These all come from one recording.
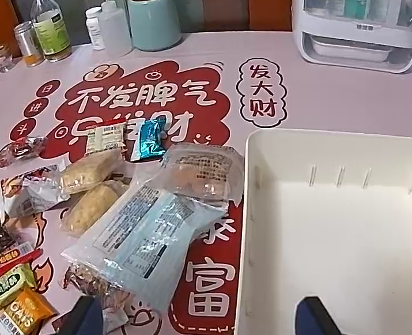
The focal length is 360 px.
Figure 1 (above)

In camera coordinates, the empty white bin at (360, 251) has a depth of 37.9 cm.
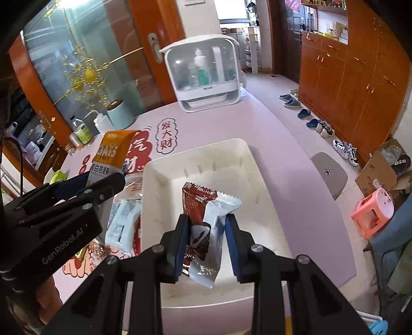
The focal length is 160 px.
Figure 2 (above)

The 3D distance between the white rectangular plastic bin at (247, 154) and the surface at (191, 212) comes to 25.6 cm.
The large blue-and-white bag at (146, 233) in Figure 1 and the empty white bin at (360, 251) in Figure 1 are 24.9 cm apart.
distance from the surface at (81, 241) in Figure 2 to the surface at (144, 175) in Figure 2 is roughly 29.3 cm
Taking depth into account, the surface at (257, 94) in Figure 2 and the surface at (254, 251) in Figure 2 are 241.8 cm apart.
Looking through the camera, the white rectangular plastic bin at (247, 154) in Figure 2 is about 34.4 cm away.
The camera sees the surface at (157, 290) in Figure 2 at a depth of 5.0 cm.
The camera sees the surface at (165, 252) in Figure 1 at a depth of 36.0 cm.
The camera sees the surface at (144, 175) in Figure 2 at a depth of 34.3 cm.
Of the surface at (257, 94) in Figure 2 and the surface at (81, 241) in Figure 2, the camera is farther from the surface at (257, 94) in Figure 2.
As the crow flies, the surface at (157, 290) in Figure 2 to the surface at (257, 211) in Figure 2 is 31.1 cm.
